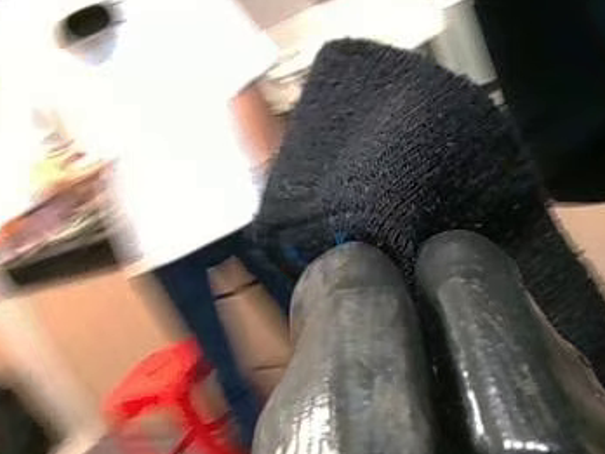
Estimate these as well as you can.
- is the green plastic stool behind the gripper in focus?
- The stool is red, not green, and it's blurry.
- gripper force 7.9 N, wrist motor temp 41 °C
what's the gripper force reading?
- The gripper force reads 7.9 N.
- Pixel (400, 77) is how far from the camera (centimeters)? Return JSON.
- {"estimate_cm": 10.8}
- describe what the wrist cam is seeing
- Two dark, shiny gripper fingers are at a dark knit cloth, with a blurred room behind showing a person in a white top and a red stool.
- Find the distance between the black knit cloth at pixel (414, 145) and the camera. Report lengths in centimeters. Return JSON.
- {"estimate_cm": 9.9}
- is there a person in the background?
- Yes, there is.
